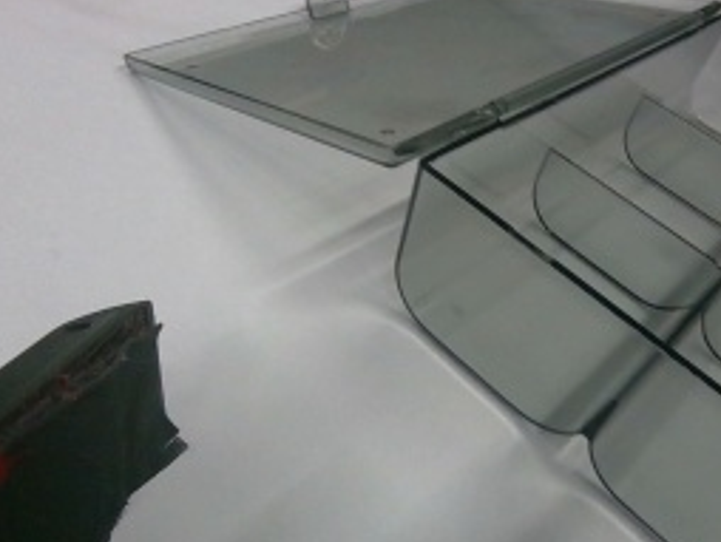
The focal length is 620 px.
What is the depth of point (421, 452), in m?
0.136
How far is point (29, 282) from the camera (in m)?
0.145
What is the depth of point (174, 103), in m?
0.198
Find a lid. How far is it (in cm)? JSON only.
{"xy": [398, 69], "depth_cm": 23.8}
